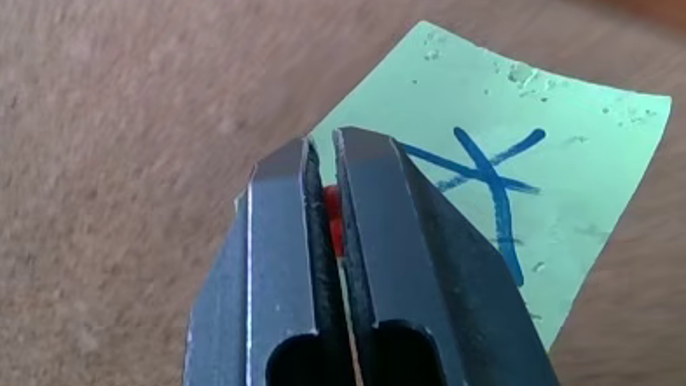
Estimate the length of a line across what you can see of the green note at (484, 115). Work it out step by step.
Actual size ≈ 7.0 cm
Opposite edges: (399, 42), (614, 226)
Apparent size = sqrt((614 - 399)^2 + (226 - 42)^2) = 283 px
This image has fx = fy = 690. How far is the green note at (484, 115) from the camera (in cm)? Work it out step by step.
Depth = focal length * actual size / apparent size = 690 * 7.0 / 283 = 17.1 cm
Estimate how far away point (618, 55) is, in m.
0.18
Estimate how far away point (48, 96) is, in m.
0.20
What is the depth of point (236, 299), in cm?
7.0
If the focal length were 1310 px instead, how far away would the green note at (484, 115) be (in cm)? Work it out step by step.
Depth = focal length * actual size / apparent size = 1310 * 7.0 / 283 = 32.4 cm
